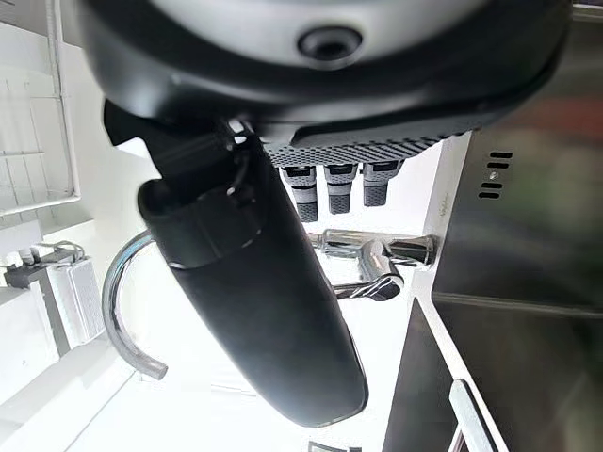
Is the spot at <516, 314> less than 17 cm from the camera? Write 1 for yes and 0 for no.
0
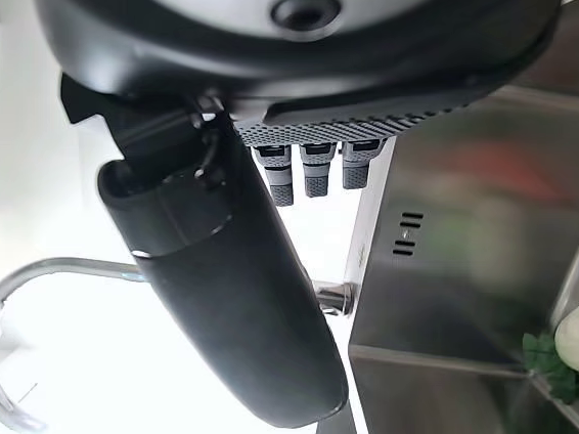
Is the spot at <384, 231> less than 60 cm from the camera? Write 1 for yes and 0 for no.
1
